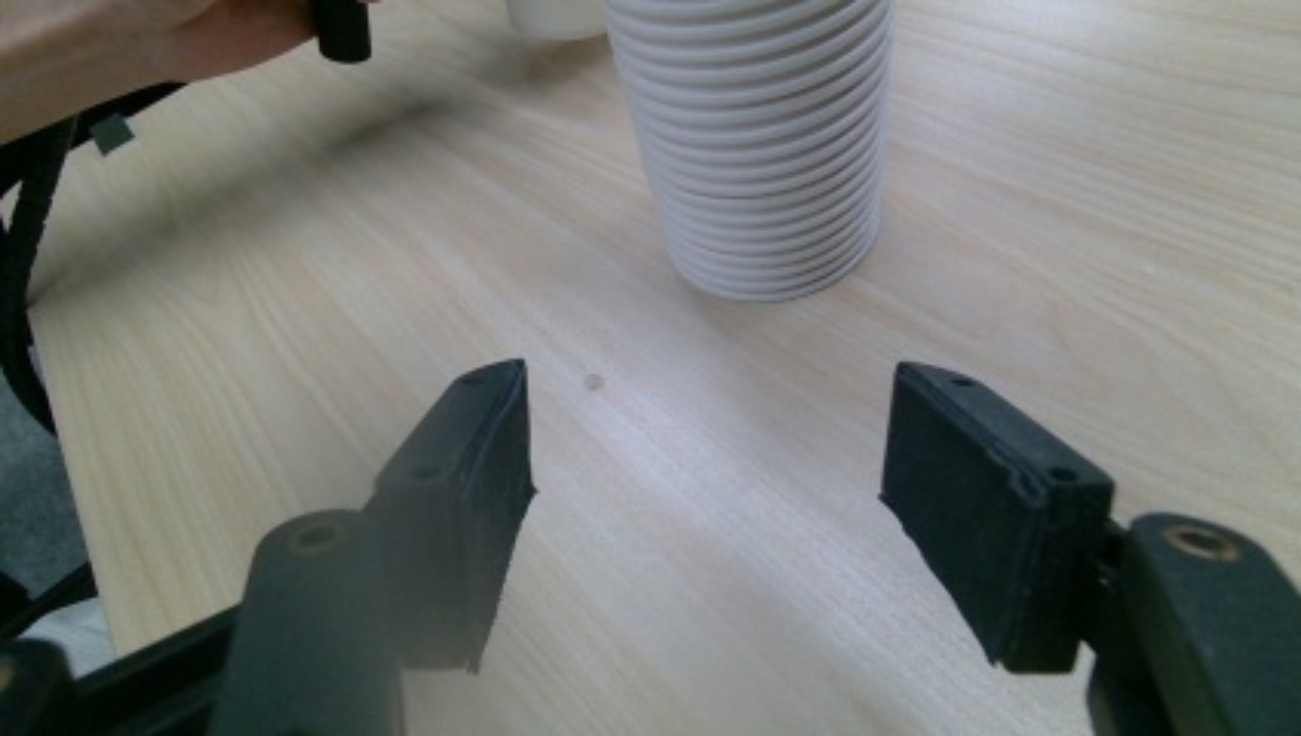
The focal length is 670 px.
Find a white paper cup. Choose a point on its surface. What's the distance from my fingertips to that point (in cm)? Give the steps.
Where the fingertips would meet: at (702, 406), depth ~ 11.2 cm
White paper cup: at (753, 75), depth ~ 14.9 cm
Ahead = object depth - fingertip depth = 14.9 - 11.2 = 3.7 cm
Right of the fingertips ~ 1.4 cm
Down from the fingertips ~ -7.2 cm
Distance = sqrt(ahead**2 + right**2 + down**2) = sqrt(3.7**2 + 1.4**2 + (-7.2)**2) = 8.2 cm
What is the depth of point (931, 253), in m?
0.206
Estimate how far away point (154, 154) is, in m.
0.374
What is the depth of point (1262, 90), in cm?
21.5
